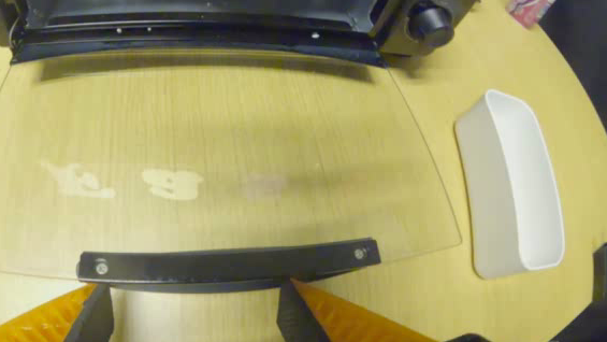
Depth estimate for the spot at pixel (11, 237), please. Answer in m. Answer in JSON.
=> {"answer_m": 0.137}
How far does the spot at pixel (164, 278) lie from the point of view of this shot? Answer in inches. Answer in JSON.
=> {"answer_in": 5.6}
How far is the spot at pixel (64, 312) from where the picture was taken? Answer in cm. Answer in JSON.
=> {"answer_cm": 9.5}
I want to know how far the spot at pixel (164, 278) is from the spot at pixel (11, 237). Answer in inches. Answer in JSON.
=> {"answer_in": 3.7}
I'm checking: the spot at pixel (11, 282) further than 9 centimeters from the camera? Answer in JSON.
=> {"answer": true}
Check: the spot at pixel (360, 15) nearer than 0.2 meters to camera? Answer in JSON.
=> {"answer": false}
